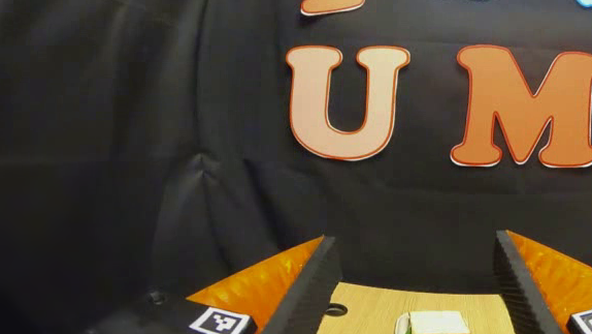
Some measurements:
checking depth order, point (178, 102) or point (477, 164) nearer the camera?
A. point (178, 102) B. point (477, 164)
B
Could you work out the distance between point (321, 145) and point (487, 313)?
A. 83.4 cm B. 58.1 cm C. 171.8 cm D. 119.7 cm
B
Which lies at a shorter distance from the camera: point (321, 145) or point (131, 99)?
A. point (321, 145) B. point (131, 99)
B
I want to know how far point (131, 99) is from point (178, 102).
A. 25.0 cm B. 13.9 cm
B
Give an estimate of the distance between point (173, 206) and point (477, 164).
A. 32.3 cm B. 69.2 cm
B
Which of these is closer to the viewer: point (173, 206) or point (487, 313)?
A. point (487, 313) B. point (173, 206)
A
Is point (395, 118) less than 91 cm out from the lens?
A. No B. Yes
B
